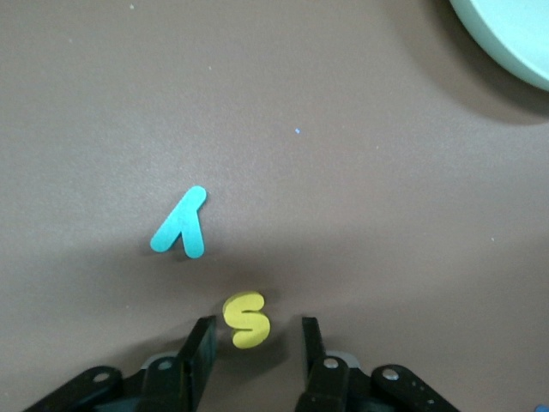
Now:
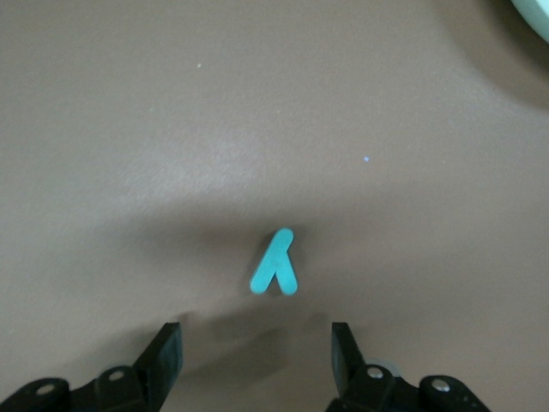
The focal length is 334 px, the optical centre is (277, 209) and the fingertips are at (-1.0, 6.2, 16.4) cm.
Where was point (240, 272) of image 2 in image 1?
[142, 227]
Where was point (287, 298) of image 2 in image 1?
[192, 262]
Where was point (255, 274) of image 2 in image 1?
[157, 230]
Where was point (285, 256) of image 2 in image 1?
[194, 215]
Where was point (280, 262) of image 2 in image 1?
[188, 221]
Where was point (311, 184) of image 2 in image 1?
[236, 147]
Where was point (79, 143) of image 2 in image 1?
out of view
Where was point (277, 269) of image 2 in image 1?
[183, 229]
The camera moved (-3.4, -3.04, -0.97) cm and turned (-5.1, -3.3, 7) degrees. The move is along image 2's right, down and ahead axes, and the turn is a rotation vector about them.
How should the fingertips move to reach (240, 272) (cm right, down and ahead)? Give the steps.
Same point in image 1: (142, 227)
Lens distortion: small
Corrected for the turn = (142, 227) rotated by (5.1, 3.3, -7) degrees = (166, 212)
Shift in x = 166 − 240 = -74 px
Pixels from centre = 166 − 277 = -111 px
Depth = (focal length × move right − pixels from centre × move ahead) / shift = (334 × (-3.4) − (-111) × (-0.97)) / (-74) = (-1135.6 − 107.67) / (-74) = -1243.27 / (-74) = 16.8 cm
Right of the camera = (x − centre x) × depth / focal length = (240 − 277) × 16.8 / 334 = -1.9 cm
Down from the camera = (y − centre y) × depth / focal length = (272 − 209) × 16.8 / 334 = 3.2 cm
From the fingertips = (right, down, depth) − fingertips = (-1.9, 3.2, 16.8) − (-1.0, 6.2, 16.4) = (-0.9, -3.0, 0.4) cm
If I closed now, would that point be between the fingertips? no
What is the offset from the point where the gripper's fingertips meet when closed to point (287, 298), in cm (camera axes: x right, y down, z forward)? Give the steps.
Same point in image 1: (192, 262)
Lens distortion: small
Corrected for the turn = (192, 262) rotated by (5.1, 3.3, -7) degrees = (218, 240)
Shift in x = 218 − 287 = -69 px
Pixels from centre = 218 − 277 = -59 px
Depth = (focal length × move right − pixels from centre × move ahead) / shift = (334 × (-3.4) − (-59) × (-0.97)) / (-69) = (-1135.6 − 57.23) / (-69) = -1192.83 / (-69) = 17.3 cm
Right of the camera = (x − centre x) × depth / focal length = (287 − 277) × 17.3 / 334 = 0.5 cm
Down from the camera = (y − centre y) × depth / focal length = (298 − 209) × 17.3 / 334 = 4.6 cm
From the fingertips = (right, down, depth) − fingertips = (0.5, 4.6, 17.3) − (-1.0, 6.2, 16.4) = (1.5, -1.6, 0.9) cm
If I closed now, would that point be between the fingertips? maybe
